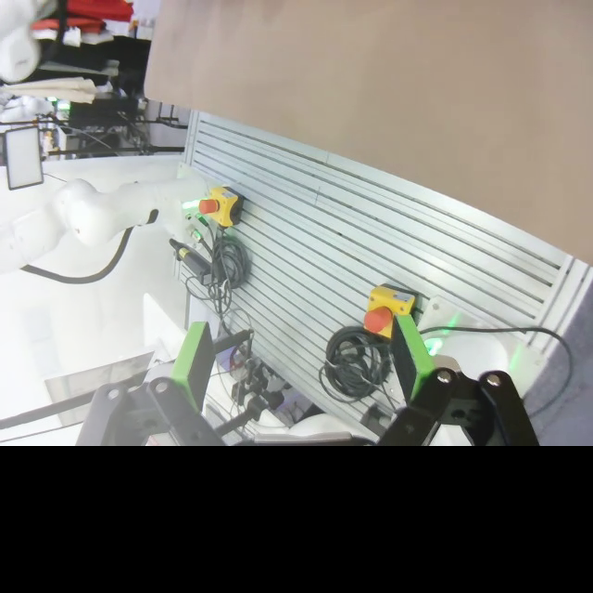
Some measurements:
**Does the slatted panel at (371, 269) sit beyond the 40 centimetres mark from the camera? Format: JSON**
{"result": true}

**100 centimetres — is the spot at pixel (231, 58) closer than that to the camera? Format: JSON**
{"result": true}

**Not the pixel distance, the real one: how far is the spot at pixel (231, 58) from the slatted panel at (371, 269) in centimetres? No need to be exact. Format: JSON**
{"result_cm": 50}

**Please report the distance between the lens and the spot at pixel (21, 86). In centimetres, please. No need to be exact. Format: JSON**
{"result_cm": 117}

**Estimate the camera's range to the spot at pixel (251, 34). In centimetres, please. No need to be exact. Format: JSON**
{"result_cm": 56}

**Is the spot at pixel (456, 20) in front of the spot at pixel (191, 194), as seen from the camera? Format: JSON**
{"result": true}

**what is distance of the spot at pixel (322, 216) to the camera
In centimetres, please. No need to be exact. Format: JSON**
{"result_cm": 69}

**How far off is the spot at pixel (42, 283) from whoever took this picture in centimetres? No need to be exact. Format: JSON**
{"result_cm": 98}

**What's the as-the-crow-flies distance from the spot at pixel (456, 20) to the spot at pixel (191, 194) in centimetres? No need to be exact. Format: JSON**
{"result_cm": 75}

